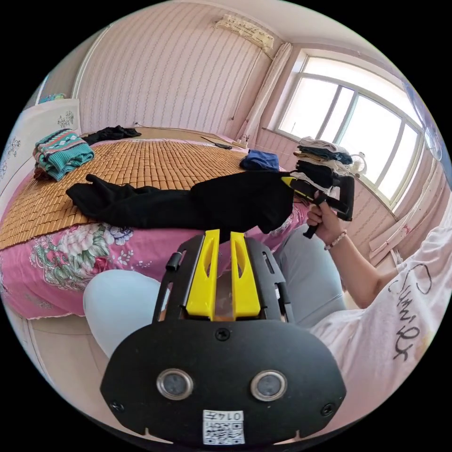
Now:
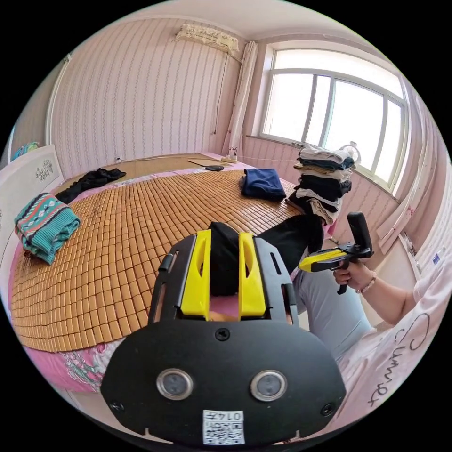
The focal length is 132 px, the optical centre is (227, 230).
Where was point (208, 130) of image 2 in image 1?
[226, 115]
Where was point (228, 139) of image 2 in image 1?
[244, 127]
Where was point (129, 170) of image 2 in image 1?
[145, 133]
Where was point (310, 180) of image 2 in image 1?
[305, 166]
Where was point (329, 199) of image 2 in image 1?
[320, 184]
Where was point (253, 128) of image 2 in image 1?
[270, 122]
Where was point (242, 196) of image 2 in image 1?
[239, 167]
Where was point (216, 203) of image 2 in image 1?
[214, 165]
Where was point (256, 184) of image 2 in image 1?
[254, 160]
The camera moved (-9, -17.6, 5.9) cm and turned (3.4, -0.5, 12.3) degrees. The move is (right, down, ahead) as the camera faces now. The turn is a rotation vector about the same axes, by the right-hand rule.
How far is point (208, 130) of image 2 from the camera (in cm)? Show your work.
In image 1: (226, 115)
Lens distortion: too large to triangulate
Estimated depth ≈ 205.8 cm
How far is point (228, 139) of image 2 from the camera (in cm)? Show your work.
In image 1: (244, 127)
Lens distortion: too large to triangulate
Estimated depth ≈ 229.0 cm
